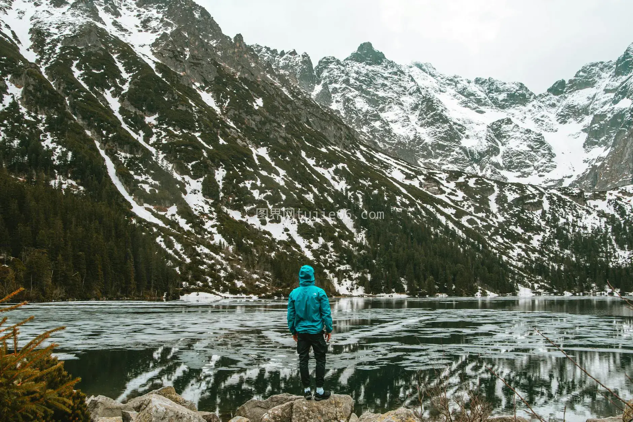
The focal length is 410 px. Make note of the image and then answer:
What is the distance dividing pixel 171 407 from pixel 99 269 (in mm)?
80762

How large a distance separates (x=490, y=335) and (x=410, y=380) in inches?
627

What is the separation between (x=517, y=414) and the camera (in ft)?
48.1

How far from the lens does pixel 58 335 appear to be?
29688 millimetres

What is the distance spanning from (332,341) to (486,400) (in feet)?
47.6

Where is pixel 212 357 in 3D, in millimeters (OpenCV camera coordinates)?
(-5697, 8007, 22562)

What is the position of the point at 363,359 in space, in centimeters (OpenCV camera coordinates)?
(255, 806, 2241)

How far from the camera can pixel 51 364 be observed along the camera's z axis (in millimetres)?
7738

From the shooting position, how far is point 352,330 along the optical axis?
1384 inches

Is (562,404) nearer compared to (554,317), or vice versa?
(562,404)

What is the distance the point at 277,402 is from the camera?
12.6m

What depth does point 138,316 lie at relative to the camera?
45562 millimetres

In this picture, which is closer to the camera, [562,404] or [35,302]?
[562,404]

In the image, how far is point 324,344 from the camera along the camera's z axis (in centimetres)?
1119

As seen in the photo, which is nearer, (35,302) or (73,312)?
(73,312)

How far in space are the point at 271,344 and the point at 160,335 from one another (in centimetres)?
910

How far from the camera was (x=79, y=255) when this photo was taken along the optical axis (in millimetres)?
77000

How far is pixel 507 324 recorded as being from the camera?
39.2 m

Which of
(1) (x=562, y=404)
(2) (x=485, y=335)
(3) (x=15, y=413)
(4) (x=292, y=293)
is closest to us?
(3) (x=15, y=413)

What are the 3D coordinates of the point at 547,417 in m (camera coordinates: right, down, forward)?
(7.56, 6.73, 13.48)

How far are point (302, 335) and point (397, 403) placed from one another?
6214 mm

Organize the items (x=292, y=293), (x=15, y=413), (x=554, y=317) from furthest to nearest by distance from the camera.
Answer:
1. (x=554, y=317)
2. (x=292, y=293)
3. (x=15, y=413)

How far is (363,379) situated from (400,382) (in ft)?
5.36
